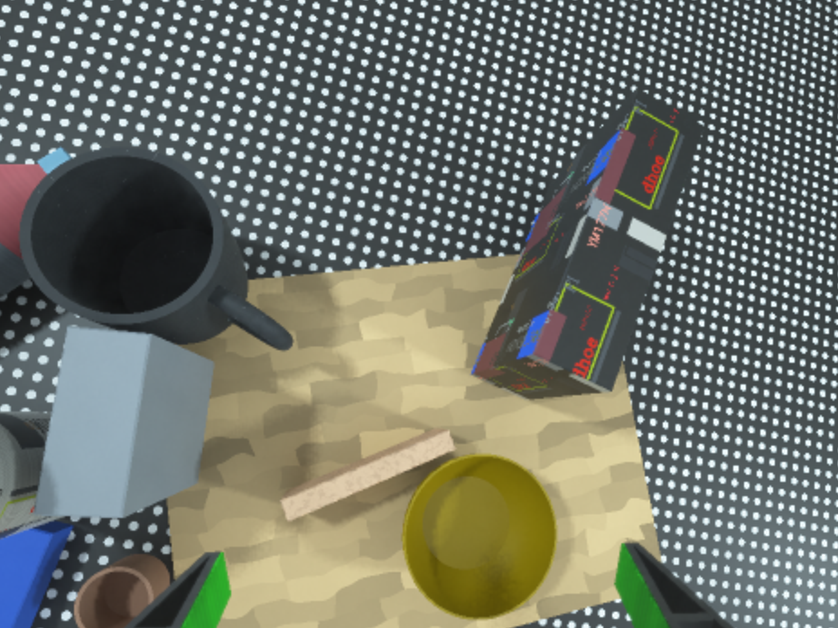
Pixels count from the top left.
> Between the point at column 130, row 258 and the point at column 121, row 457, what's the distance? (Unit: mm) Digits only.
146
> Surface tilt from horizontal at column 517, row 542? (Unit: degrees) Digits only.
52
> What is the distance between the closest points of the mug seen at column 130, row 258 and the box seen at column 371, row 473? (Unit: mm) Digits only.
71
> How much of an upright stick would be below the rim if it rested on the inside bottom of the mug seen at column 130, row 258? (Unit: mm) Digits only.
76
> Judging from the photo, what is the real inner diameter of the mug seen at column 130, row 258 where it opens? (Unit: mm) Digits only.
70
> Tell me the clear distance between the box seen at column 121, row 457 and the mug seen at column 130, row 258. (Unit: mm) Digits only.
5
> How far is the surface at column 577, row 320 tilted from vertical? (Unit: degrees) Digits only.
90
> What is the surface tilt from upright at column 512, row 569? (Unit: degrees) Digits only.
31
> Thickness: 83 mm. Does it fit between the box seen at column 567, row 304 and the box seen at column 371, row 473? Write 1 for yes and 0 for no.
0
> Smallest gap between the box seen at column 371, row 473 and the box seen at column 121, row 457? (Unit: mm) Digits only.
49
